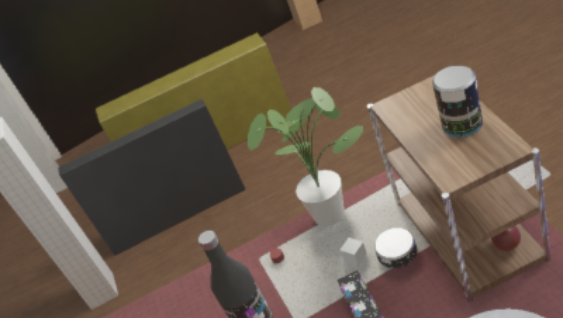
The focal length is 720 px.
> What's the depth to the can at pixel (458, 102) (meters)? Roughly is fine. Return JSON.
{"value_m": 1.2}
> How far is the block at pixel (353, 251) from where the picture was taken (meters)? Roughly is fine. Return JSON.
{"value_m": 1.5}
> Is the separation between the surface at (421, 196) and the camera under 3 metres? Return JSON.
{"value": true}
> Quick check: how far is the block at pixel (353, 251) from the surface at (411, 176) (meters)? Roughly is fine. Return JSON.
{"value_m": 0.2}
